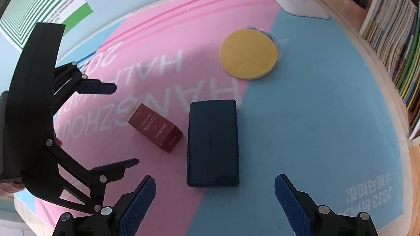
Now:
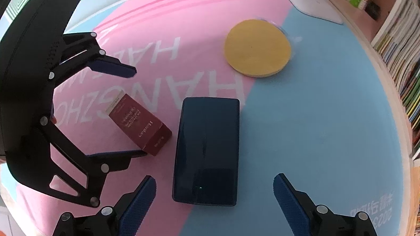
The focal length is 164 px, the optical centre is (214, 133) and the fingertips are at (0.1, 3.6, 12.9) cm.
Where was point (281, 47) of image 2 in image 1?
[268, 51]
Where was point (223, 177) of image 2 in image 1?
[227, 165]
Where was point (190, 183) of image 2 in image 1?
[200, 171]
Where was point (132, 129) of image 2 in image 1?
[150, 131]
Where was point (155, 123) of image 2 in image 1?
[168, 125]
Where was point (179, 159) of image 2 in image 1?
[190, 153]
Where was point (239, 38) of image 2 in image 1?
[232, 47]
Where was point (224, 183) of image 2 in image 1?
[228, 169]
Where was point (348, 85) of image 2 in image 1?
[336, 77]
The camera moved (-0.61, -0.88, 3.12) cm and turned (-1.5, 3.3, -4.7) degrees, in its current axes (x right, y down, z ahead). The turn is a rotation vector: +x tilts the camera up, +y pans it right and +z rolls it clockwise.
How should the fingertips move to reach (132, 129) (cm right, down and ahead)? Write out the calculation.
Match in image 1: (150, 131)
Lens distortion: small
Corrected for the turn = (150, 131) rotated by (1.5, -3.3, 4.7) degrees = (139, 121)
Parallax in y = 121 - 129 = -8 px, too small to triangulate
Depth by eye: about 13.0 cm
Right of the camera: about -7.2 cm
Down from the camera: about -0.4 cm
From the fingertips = (right, down, depth) - fingertips = (-7.2, -0.4, 13.0) - (0.1, 3.6, 12.9) = (-7.3, -4.0, 0.1) cm
Would closing now pinch that exact spot? no
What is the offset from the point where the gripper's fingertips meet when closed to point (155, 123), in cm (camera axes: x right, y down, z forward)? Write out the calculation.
Match in image 1: (168, 125)
Lens distortion: small
Corrected for the turn = (168, 125) rotated by (1.5, -3.3, 4.7) degrees = (159, 116)
Parallax in y = 116 - 123 = -7 px, too small to triangulate
Depth by eye: about 13.0 cm
Right of the camera: about -5.0 cm
Down from the camera: about -0.9 cm
From the fingertips = (right, down, depth) - fingertips = (-5.0, -0.9, 13.0) - (0.1, 3.6, 12.9) = (-5.1, -4.5, 0.1) cm
Would closing now pinch that exact spot? no
